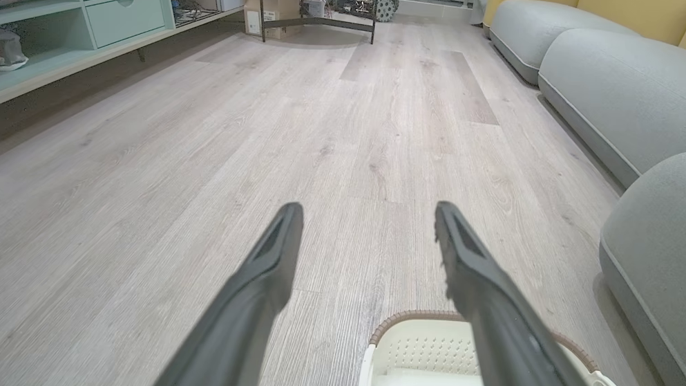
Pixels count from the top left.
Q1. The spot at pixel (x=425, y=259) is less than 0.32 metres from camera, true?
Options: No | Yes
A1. No

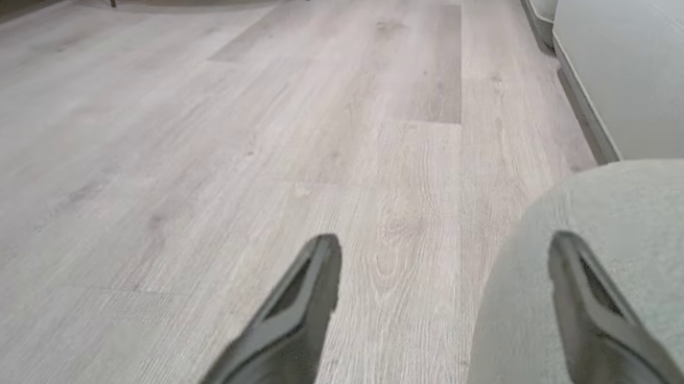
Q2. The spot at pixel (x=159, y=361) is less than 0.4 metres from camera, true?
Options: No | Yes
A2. No

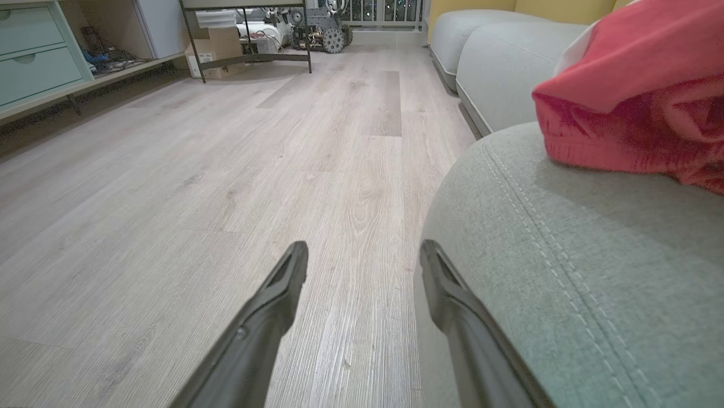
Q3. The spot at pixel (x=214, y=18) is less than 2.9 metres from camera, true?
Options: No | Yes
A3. Yes

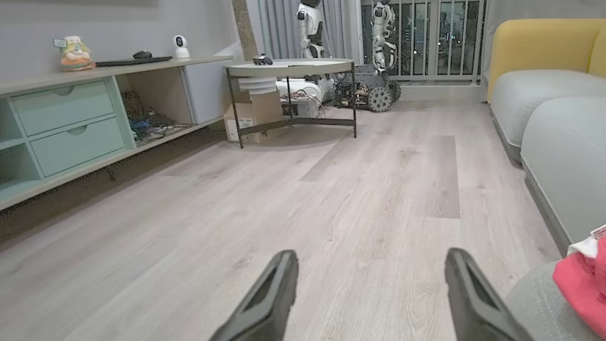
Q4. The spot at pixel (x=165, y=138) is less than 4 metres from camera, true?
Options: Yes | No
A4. Yes

